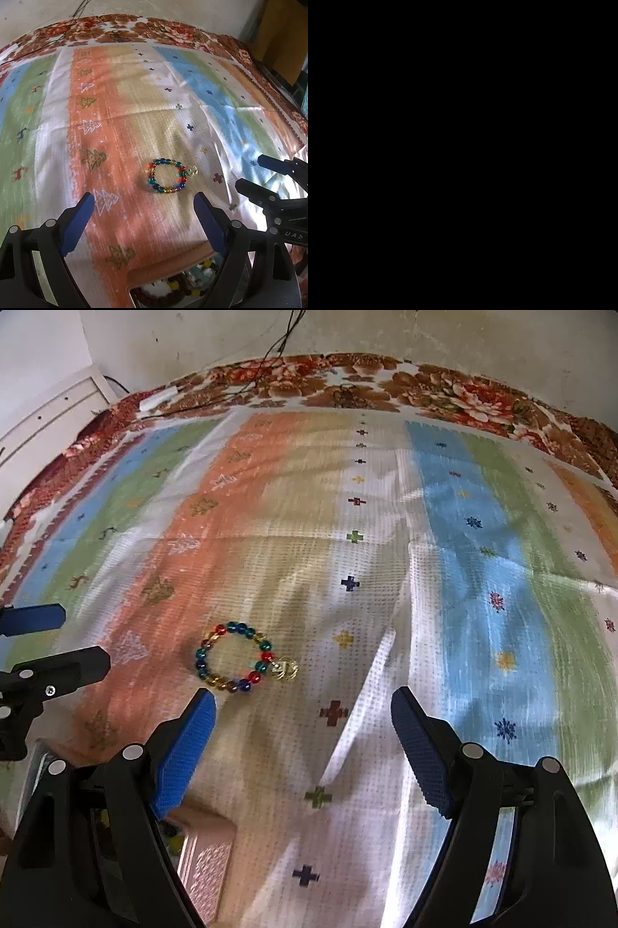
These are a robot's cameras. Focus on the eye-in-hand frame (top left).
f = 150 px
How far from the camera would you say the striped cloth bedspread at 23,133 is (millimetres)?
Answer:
~195 mm
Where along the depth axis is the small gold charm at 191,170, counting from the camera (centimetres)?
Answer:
~23.9 cm
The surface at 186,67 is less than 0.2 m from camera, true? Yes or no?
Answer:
no
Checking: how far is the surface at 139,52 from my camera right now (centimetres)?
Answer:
~43.3 cm
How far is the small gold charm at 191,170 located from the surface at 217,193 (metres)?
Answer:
~0.062 m
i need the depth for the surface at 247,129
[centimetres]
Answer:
~33.9 cm
